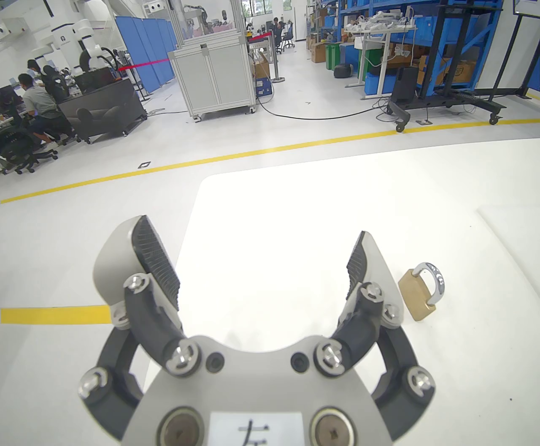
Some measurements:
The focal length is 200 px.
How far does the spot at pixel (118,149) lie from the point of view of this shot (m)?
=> Around 2.70 m.
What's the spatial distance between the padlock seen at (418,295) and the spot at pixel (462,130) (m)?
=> Around 2.42 m.
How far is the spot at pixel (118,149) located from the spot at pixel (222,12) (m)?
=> Around 2.28 m.
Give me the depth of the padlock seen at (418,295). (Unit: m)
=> Around 0.20 m.
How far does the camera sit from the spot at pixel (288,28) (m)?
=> Around 5.77 m.
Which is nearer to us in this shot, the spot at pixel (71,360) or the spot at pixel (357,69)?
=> The spot at pixel (71,360).
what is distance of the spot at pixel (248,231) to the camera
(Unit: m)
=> Around 0.33 m.
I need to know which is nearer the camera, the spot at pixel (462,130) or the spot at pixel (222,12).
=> The spot at pixel (462,130).
